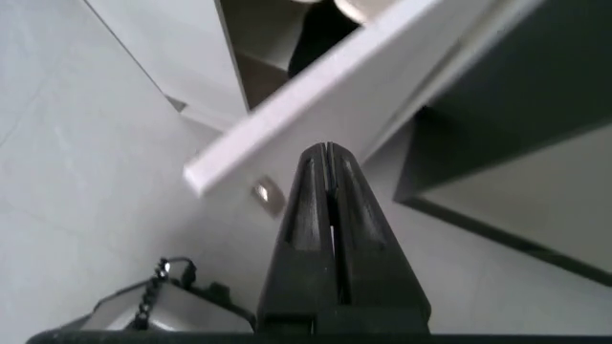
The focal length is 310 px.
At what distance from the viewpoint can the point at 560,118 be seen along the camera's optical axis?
1.394 feet

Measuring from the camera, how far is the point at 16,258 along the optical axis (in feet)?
3.154

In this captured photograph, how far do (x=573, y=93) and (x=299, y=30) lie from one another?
505mm

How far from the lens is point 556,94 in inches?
17.76

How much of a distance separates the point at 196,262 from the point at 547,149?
900 millimetres

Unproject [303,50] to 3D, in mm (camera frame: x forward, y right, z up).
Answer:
(648, 1, 251)

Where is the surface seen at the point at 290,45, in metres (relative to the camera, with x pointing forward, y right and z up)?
(0.687, -0.028, 0.277)

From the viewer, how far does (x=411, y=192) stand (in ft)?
2.957

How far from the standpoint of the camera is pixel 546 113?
1.502 feet

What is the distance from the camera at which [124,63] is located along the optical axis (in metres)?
1.059

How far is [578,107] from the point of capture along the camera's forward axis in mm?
401

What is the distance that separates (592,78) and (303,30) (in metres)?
0.492

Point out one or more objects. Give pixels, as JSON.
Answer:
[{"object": "open door", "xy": [316, 110]}]

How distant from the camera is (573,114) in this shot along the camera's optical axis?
40.4 centimetres

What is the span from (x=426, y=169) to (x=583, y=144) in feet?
1.510
